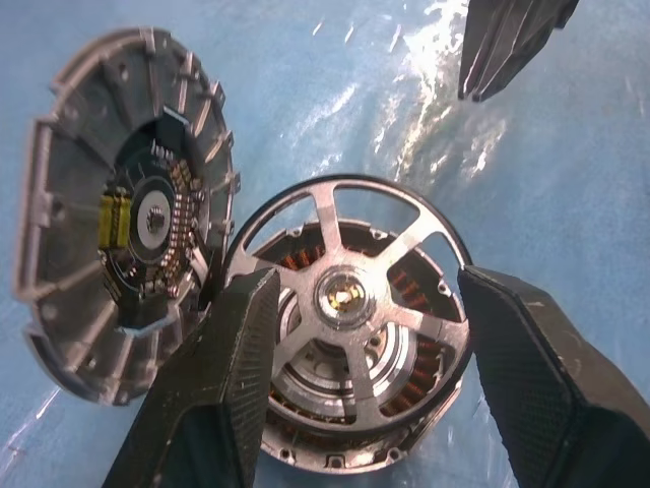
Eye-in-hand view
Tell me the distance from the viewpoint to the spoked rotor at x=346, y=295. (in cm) approximately 13.2 cm
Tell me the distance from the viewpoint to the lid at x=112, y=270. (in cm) approximately 9.3 cm
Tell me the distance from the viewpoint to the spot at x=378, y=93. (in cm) approximately 26.1 cm
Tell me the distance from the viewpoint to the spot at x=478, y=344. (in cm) approximately 9.4 cm
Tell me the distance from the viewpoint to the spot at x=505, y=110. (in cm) approximately 25.2 cm
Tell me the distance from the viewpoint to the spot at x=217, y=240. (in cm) approximately 14.0 cm
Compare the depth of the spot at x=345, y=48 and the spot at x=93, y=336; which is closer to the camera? the spot at x=93, y=336
